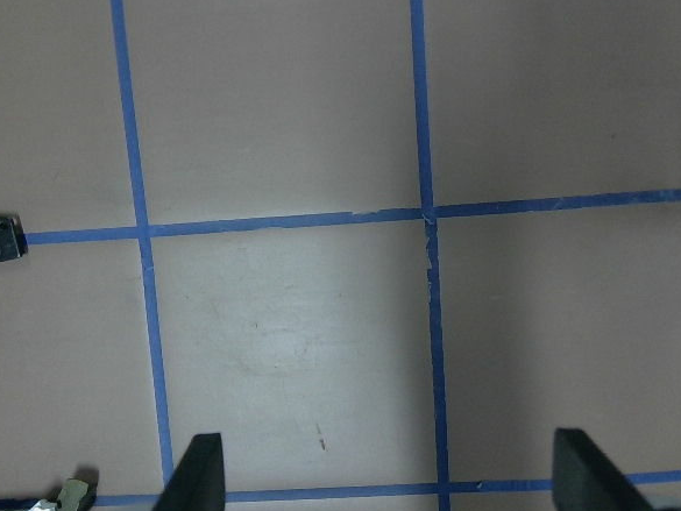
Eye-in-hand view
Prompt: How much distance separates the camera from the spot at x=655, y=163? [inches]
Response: That's 17.0 inches.

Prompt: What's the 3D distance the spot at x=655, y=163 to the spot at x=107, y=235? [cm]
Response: They're about 45.5 centimeters apart.

